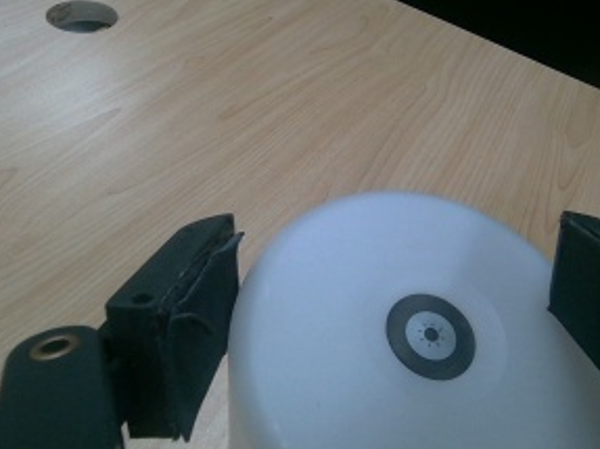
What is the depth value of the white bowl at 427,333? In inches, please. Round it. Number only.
3
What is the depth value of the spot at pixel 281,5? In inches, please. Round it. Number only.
17
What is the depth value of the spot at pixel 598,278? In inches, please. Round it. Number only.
3
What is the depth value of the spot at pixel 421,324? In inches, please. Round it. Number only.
3
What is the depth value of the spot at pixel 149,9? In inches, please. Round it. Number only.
15
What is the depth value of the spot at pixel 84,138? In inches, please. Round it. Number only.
11
